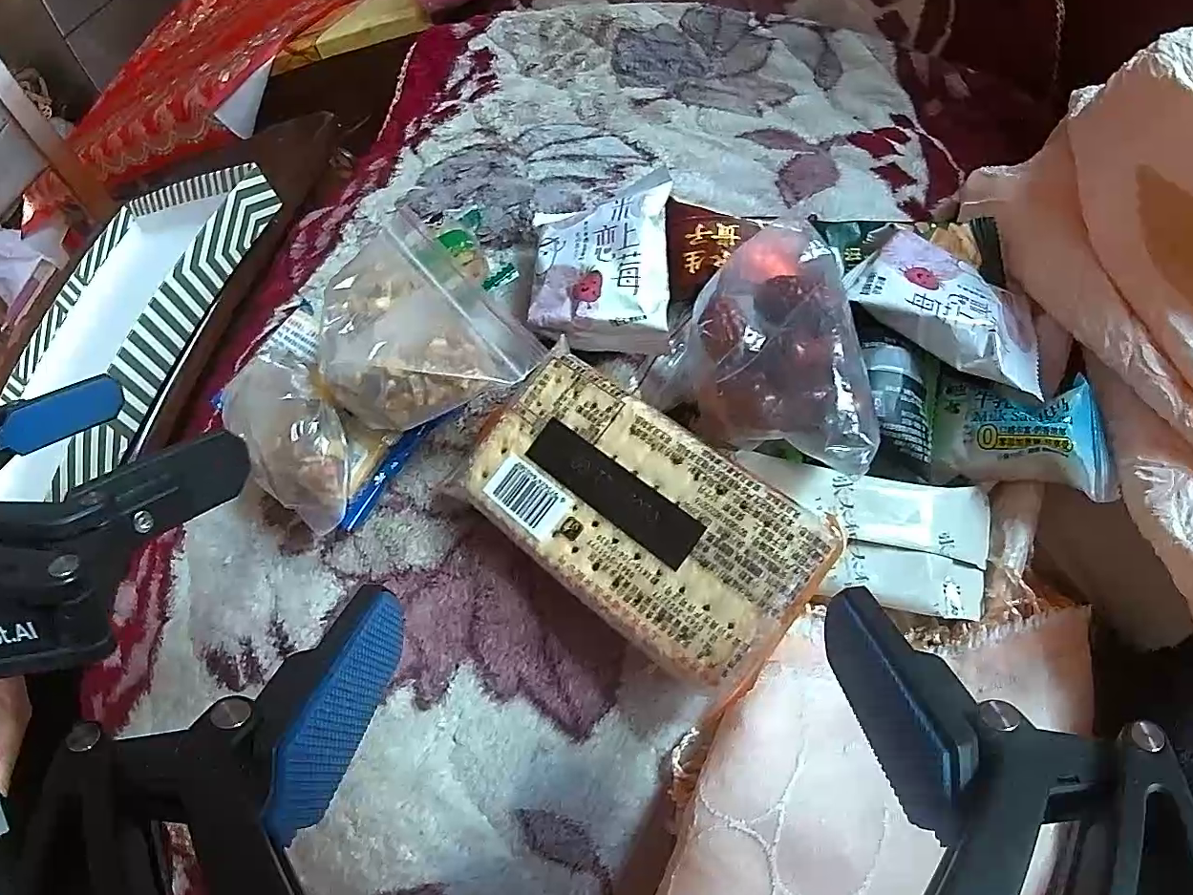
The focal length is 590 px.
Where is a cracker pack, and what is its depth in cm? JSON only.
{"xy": [651, 516], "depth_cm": 16.2}
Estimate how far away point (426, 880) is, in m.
0.142
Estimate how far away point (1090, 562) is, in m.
0.161
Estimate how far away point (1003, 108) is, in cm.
29.3
